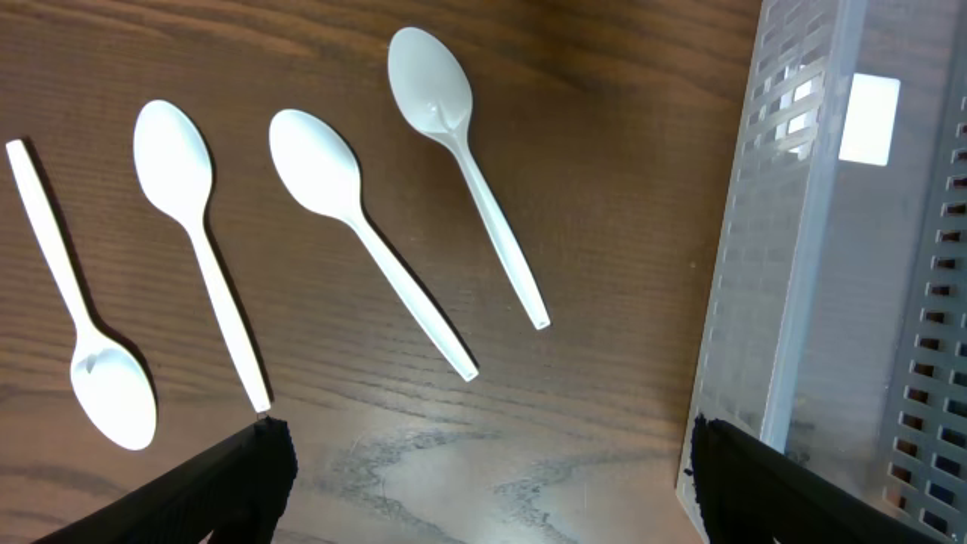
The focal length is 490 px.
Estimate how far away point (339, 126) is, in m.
0.25
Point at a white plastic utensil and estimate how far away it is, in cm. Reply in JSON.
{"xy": [173, 163], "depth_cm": 24.9}
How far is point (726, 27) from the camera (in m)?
0.25
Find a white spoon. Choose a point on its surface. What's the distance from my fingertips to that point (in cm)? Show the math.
Where the fingertips would meet: at (482, 446), depth: about 9.5 cm
White spoon: at (428, 77), depth: about 24.9 cm
Forward = object depth - fingertip depth = 24.9 - 9.5 = 15.4 cm
Right of the fingertips: about -2.9 cm
Down from the fingertips: about -13.3 cm
Distance = sqrt(forward^2 + right^2 + down^2) = sqrt(15.4^2 + (-2.9)^2 + (-13.3)^2) = 20.6 cm
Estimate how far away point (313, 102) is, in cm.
25.0
